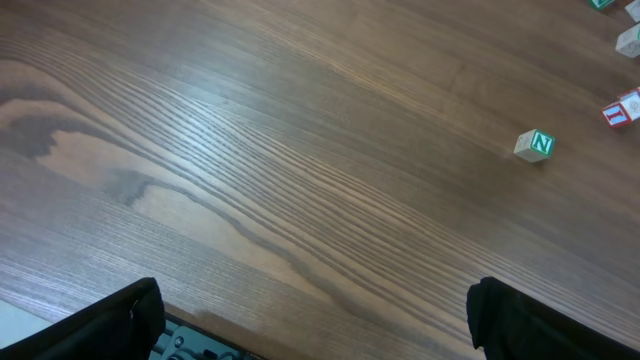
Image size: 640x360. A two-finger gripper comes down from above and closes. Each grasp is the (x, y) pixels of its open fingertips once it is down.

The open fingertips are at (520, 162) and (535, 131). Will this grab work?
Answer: Yes

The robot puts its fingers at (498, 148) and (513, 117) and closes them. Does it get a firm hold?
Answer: No

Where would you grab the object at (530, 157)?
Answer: [[527, 124], [532, 173]]

